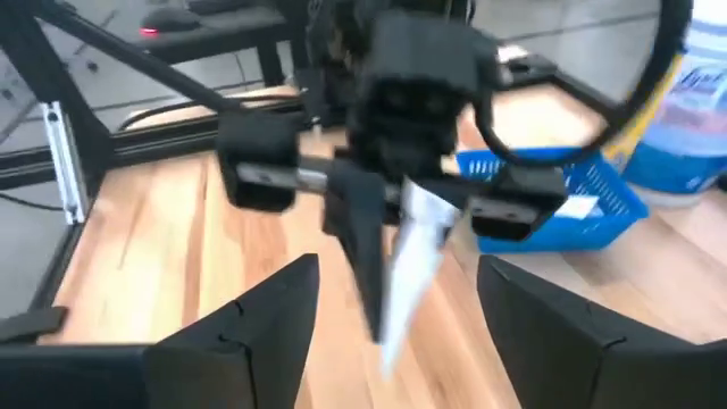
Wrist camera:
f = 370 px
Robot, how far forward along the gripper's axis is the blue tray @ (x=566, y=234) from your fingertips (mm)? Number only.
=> 220
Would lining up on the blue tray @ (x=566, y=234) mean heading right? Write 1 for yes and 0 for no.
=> 1
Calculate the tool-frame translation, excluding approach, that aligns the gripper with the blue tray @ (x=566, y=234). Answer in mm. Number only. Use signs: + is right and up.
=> (179, -91)
